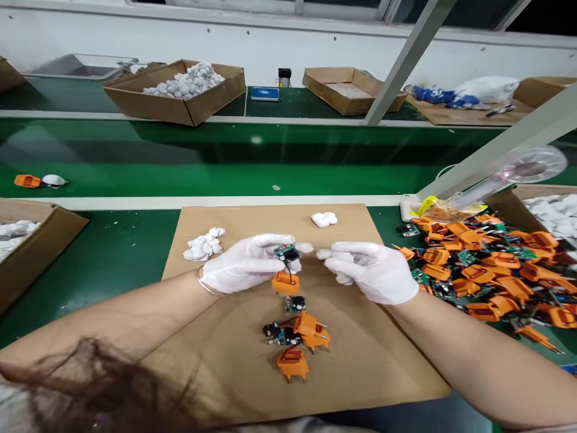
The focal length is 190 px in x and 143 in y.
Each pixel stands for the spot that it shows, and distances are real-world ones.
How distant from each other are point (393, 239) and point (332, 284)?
17.7cm

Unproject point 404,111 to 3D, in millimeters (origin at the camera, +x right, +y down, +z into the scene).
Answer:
(442, -533, 753)

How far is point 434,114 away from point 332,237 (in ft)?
2.747

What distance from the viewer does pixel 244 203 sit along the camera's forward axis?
1.331 ft

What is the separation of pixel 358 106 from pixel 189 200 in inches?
26.58

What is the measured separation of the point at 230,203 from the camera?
0.399 meters

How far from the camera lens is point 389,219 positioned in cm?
41.2

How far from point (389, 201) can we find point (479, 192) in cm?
14.4

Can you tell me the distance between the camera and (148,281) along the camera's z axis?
0.293 meters

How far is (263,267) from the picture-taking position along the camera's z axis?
8.90 inches

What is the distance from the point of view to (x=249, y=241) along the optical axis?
0.260m

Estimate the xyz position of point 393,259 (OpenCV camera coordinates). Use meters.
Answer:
(0.131, 0.071, 0.244)

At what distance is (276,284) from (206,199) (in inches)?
10.76

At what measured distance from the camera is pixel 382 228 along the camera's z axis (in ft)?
1.296

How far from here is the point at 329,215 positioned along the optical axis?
0.374 m

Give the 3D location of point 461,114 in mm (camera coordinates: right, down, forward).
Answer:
(686, -539, 792)

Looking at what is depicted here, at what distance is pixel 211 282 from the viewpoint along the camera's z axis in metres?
0.235
